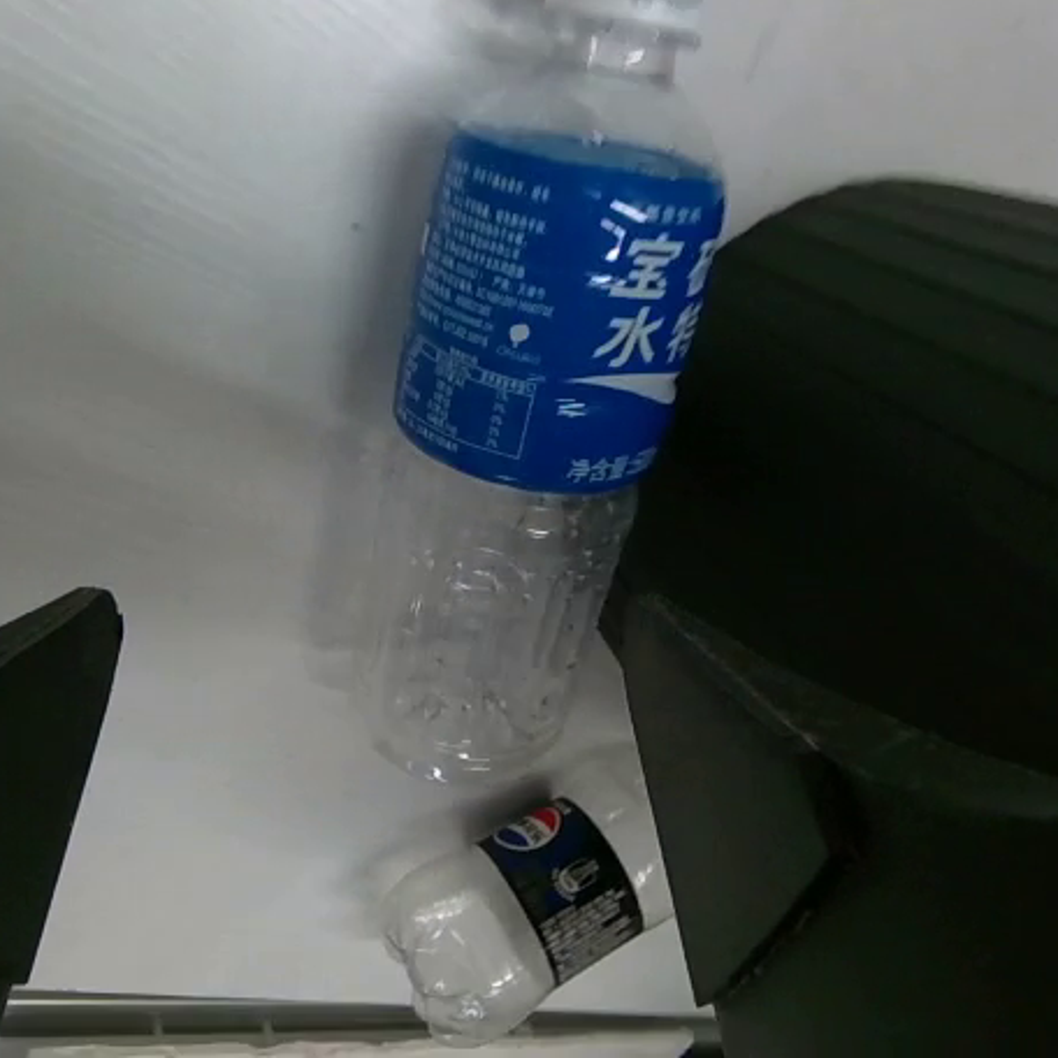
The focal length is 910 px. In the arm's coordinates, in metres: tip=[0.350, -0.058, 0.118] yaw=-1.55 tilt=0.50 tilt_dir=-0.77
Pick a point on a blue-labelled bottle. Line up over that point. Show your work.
Blue-labelled bottle: pixel (578, 212)
Going straight down, the gripper lands at: (234, 380)
Offset right in the image ≈ 0.057 m
Offset up in the image ≈ 0.051 m
Image right, in the arm's axes = (cos(yaw), sin(yaw)) = (cos(-1.55), sin(-1.55)) = (0.021, -1.000)
Image up, in the arm's axes = (-sin(yaw), cos(yaw)) = (1.000, 0.021)
Move = offset right × image right + offset up × image up = 0.057 × (0.021, -1.000) + 0.051 × (1.000, 0.021) = (0.052, -0.056) m
Goal = tip + move = (0.350, -0.058) + (0.052, -0.056) = (0.402, -0.114) m
Length of the move = √(0.052² + (-0.056)²) = 0.076 m
Lined up before moving (within 0.02 m)? 0.076 ≥ 0.02, so no
